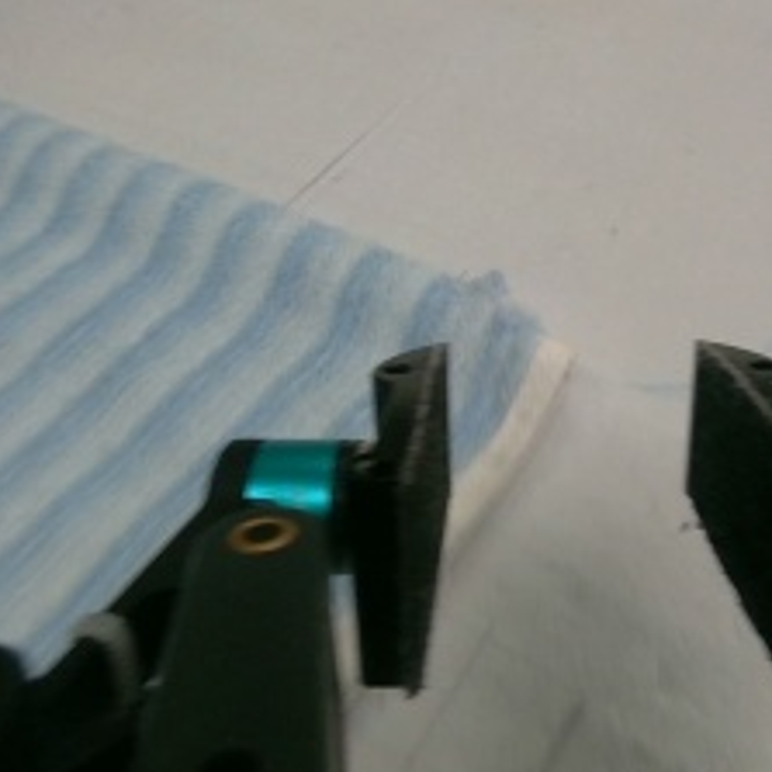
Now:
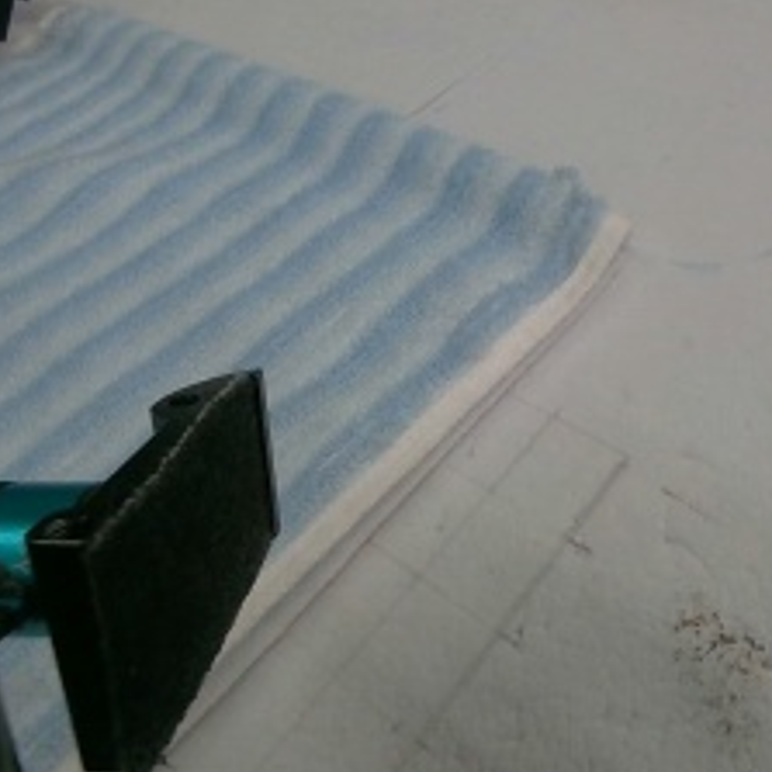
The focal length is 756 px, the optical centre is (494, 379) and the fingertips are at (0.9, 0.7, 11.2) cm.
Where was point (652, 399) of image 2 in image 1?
[613, 609]
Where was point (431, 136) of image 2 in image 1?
[317, 238]
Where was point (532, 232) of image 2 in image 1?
[448, 368]
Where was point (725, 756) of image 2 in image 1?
out of view
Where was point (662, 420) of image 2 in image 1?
[628, 640]
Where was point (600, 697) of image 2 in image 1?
out of view
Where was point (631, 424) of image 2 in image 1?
[586, 642]
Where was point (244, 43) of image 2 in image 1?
[98, 107]
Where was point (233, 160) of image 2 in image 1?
[76, 281]
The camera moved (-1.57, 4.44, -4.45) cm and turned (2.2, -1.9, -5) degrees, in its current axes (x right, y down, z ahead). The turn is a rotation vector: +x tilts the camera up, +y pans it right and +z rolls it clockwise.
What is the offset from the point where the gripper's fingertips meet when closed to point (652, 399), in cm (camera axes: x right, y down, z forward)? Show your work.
Same point in image 1: (613, 609)
Lens distortion: small
Corrected for the turn = (613, 609) rotated by (-2.2, 1.9, 5) degrees = (618, 653)
Parallax in y = 653 - 399 = 254 px
Pixels from centre = 653 - 379 = 274 px
Depth = (focal length * move down - pixels from centre * move ahead) / parallax = (756 * 4.44 - 274 * (-4.45)) / 254 = (3356.64 - (-1219.3)) / 254 = 4575.94 / 254 = 18.0 cm
Right of the camera = (x - centre x) * depth / focal length = (652 - 494) * 18.0 / 756 = 3.8 cm
Down from the camera = (y - centre y) * depth / focal length = (399 - 379) * 18.0 / 756 = 0.5 cm
From the fingertips = (right, down, depth) - fingertips = (3.8, 0.5, 18.0) - (0.9, 0.7, 11.2) = (2.9, -0.2, 6.8) cm
If I closed now, would that point be between the fingertips? no
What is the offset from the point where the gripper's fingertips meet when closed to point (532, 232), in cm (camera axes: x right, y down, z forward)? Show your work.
Same point in image 1: (448, 368)
Lens distortion: small
Corrected for the turn = (448, 368) rotated by (-2.2, 1.9, 5) degrees = (473, 394)
Parallax in y = 394 - 232 = 162 px
Pixels from centre = 394 - 379 = 15 px
Depth = (focal length * move down - pixels from centre * move ahead) / parallax = (756 * 4.44 - 15 * (-4.45)) / 162 = (3356.64 - (-66.75)) / 162 = 3423.39 / 162 = 21.1 cm
Right of the camera = (x - centre x) * depth / focal length = (532 - 494) * 21.1 / 756 = 1.1 cm
Down from the camera = (y - centre y) * depth / focal length = (232 - 379) * 21.1 / 756 = -4.1 cm
From the fingertips = (right, down, depth) - fingertips = (1.1, -4.1, 21.1) - (0.9, 0.7, 11.2) = (0.2, -4.8, 9.9) cm
If I closed now, would that point be between the fingertips? no
